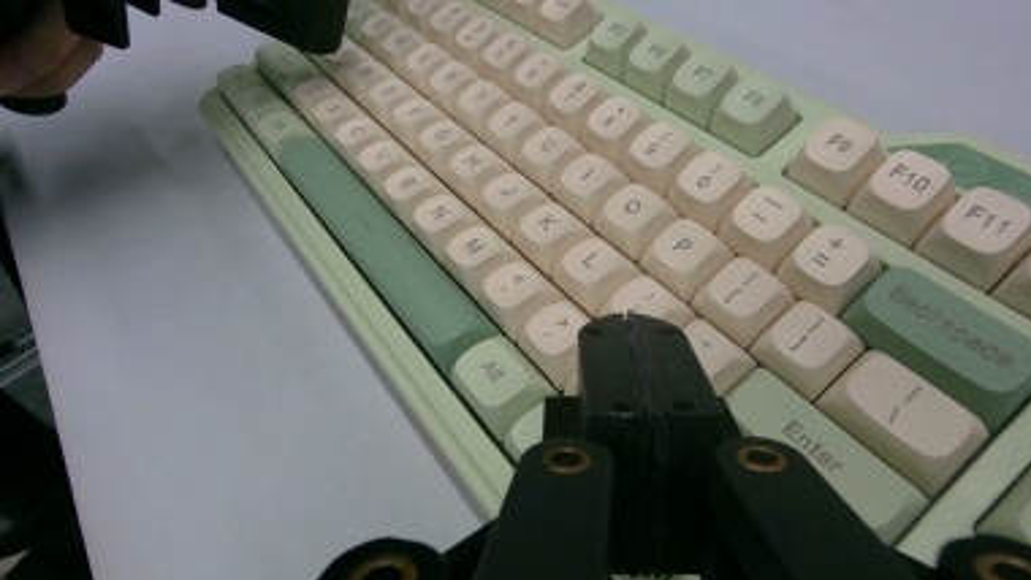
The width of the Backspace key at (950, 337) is 0.017 m.
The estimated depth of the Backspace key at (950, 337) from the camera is 0.119 m.
